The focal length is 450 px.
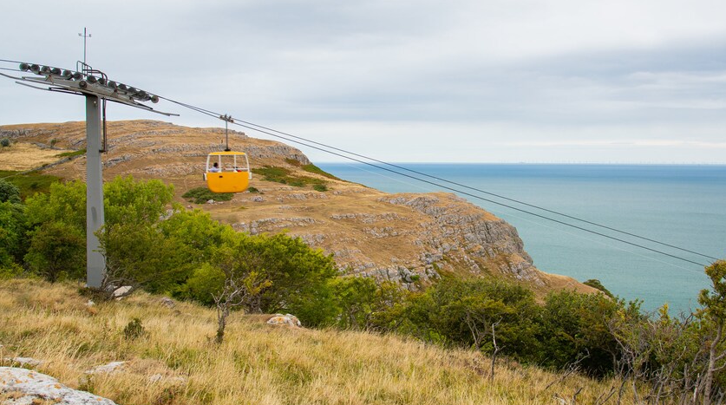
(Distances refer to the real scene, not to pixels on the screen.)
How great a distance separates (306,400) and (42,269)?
3657 cm

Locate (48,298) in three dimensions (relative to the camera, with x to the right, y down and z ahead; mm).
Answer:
(-12299, 3774, 18081)

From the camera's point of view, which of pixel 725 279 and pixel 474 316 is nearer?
pixel 725 279

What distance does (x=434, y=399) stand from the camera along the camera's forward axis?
9086 millimetres

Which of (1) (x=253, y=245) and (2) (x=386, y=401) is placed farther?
(1) (x=253, y=245)

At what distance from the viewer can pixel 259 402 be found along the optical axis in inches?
291

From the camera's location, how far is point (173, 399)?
6674 millimetres

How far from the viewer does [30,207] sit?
40.4 m

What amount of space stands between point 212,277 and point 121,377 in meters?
27.6

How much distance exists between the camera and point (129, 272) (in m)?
23.4

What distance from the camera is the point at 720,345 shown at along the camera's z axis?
1660 centimetres

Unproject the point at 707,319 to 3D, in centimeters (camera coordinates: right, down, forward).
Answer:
(1013, 345, 1300)

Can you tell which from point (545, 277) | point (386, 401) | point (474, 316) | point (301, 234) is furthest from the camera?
point (545, 277)

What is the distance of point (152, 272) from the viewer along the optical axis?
2412 cm

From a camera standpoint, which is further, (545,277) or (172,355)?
(545,277)

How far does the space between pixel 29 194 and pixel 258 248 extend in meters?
58.2

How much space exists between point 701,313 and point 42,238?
36895mm

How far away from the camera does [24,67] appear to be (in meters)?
17.6

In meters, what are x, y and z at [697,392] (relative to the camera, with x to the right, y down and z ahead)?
(7.82, 4.44, 10.35)

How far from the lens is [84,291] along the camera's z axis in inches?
827

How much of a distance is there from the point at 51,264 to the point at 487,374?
32550mm

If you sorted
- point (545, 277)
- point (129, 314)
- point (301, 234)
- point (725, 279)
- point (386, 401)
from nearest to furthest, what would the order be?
point (386, 401)
point (725, 279)
point (129, 314)
point (301, 234)
point (545, 277)

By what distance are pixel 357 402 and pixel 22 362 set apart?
18.2ft
